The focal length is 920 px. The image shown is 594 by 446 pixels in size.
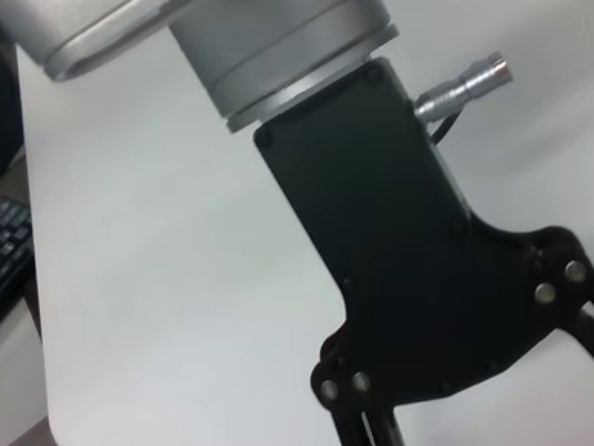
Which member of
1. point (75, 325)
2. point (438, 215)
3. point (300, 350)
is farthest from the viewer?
point (75, 325)

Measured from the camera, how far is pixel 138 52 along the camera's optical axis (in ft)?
1.960

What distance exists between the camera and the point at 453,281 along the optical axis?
0.243 m

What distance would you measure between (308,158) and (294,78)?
2.3 cm

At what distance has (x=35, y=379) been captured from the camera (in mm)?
776

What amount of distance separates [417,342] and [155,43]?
1.297ft

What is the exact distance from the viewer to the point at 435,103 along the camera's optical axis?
0.781ft

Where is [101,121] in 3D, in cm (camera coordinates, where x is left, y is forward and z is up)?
(12.0, 57.1, 6.2)

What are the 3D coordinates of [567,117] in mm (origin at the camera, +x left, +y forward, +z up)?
(-116, 401, 45)

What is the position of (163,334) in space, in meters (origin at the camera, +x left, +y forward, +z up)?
(0.063, 0.438, -0.053)

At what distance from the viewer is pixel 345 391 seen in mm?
258

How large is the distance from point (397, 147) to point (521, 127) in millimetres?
191

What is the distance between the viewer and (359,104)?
0.760ft

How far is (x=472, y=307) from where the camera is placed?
0.802 ft

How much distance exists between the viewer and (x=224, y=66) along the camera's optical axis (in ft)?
0.739

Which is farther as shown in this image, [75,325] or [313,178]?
[75,325]

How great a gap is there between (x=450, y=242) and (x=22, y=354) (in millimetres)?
636

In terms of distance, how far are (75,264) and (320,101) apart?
0.302m

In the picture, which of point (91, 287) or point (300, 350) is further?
point (91, 287)

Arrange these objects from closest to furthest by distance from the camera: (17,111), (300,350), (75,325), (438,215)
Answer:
(438,215) < (300,350) < (75,325) < (17,111)

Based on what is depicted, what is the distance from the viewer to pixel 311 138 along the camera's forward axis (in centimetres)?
23.5

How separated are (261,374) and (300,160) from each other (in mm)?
178
